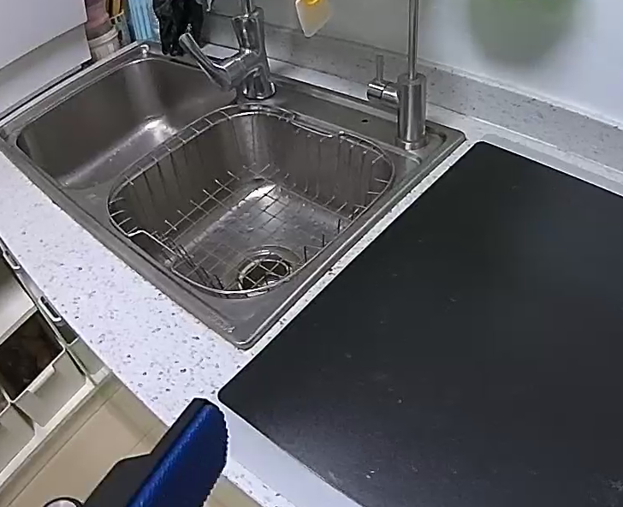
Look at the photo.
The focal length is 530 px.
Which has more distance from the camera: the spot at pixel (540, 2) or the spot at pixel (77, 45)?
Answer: the spot at pixel (77, 45)
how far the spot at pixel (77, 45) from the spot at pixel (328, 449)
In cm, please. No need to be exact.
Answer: 94 centimeters
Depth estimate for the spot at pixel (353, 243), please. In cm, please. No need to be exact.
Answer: 53 centimeters
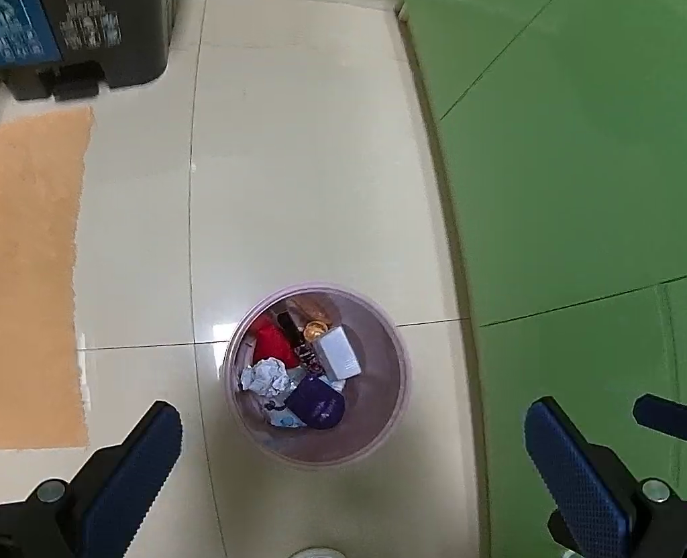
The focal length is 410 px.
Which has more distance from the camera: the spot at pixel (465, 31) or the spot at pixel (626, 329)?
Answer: the spot at pixel (465, 31)
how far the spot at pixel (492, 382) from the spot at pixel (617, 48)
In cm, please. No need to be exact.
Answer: 53 centimeters
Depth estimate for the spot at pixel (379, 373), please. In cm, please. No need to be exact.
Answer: 53 centimeters
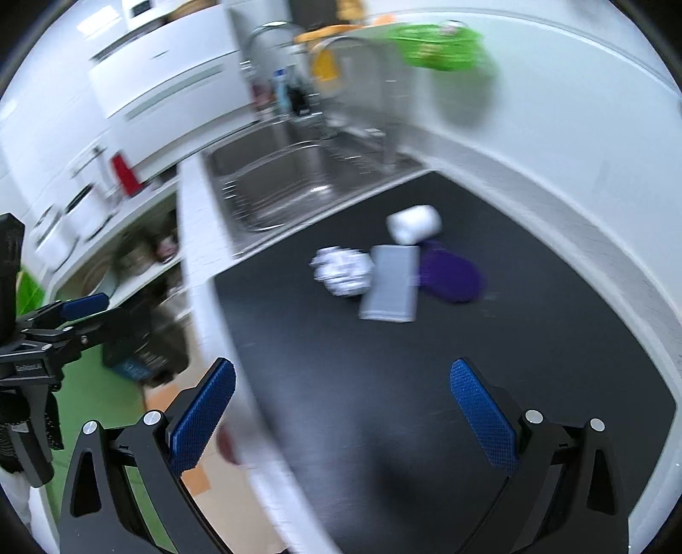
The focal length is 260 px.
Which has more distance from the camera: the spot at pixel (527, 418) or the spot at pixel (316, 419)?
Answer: the spot at pixel (316, 419)
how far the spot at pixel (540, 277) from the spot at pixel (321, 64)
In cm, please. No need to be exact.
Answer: 50 centimeters
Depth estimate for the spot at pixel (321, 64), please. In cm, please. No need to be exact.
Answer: 34 centimeters
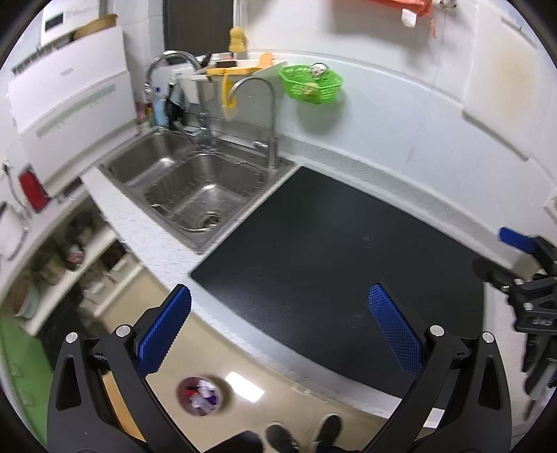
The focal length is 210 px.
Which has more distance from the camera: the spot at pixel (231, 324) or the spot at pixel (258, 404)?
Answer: the spot at pixel (258, 404)
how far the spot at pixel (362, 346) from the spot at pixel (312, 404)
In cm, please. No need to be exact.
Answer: 85 centimeters
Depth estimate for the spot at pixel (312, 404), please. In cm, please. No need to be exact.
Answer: 79 centimeters
